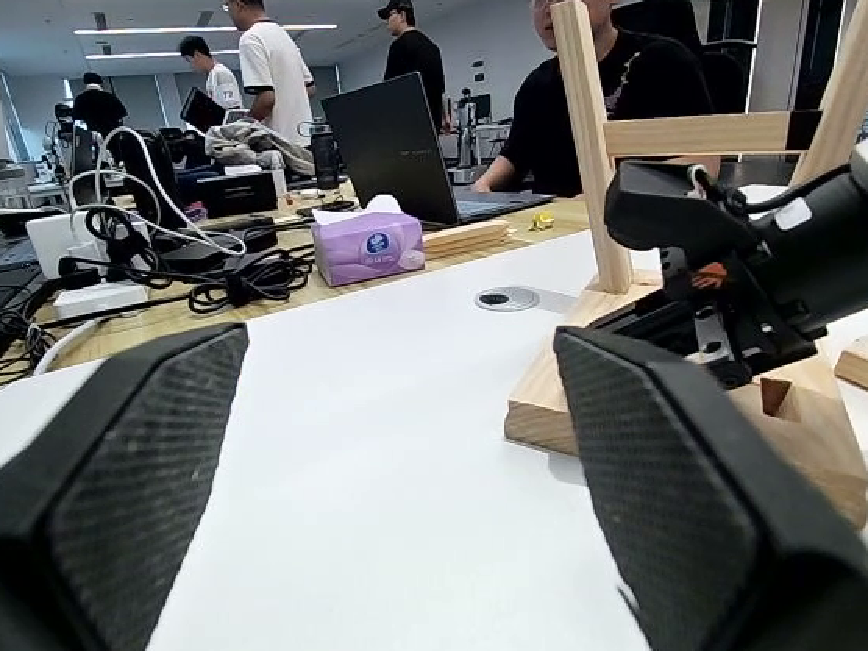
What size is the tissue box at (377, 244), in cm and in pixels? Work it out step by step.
True size ≈ 12.7 cm
Edges: (316, 250), (421, 240)
Apparent size = √((421 - 316)² + (250 - 240)²) = 105 px
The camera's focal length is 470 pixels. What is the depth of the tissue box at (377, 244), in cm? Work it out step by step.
Distance = focal length × true size / apparent size = 470 × 12.7 / 105 = 56.8 cm
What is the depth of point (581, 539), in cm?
19.5
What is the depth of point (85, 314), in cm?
51.7
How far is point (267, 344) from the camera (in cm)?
41.5
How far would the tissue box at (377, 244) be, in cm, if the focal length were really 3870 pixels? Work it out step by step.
Distance = focal length × true size / apparent size = 3870 × 12.7 / 105 = 468.1 cm
